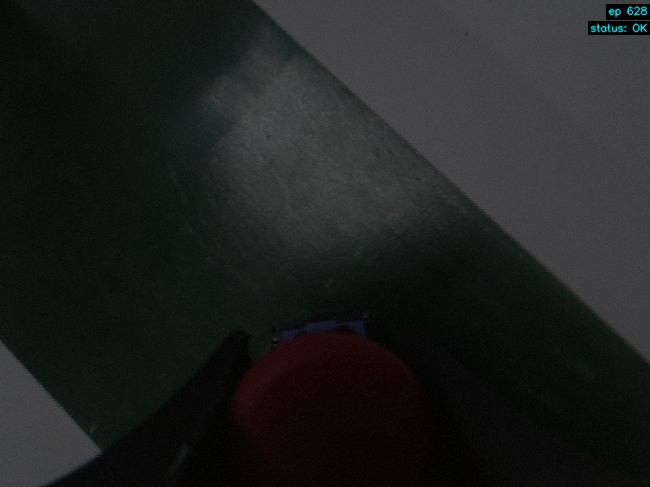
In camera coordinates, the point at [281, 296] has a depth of 6.4 inches.
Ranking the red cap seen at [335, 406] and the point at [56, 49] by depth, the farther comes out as the point at [56, 49].
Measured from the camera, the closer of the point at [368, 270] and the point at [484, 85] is the point at [368, 270].
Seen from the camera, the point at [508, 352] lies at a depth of 6.1 inches.
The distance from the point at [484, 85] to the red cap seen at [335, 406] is 7.6 inches.
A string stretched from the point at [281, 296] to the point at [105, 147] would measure 3.2 inches.
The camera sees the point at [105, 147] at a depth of 6.9 inches.
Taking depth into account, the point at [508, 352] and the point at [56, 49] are 7.3 inches apart.
